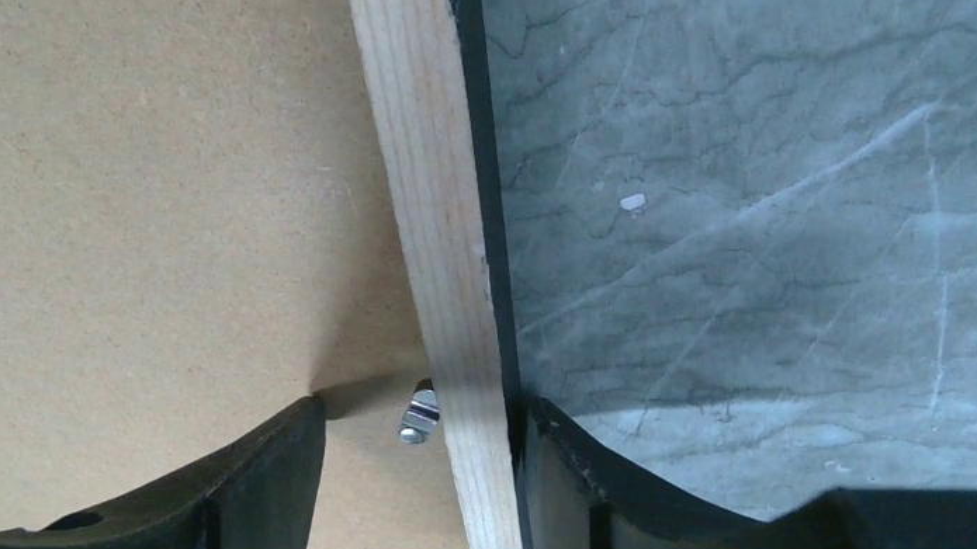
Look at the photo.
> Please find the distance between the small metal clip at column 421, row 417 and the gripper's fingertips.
About 0.3 cm.
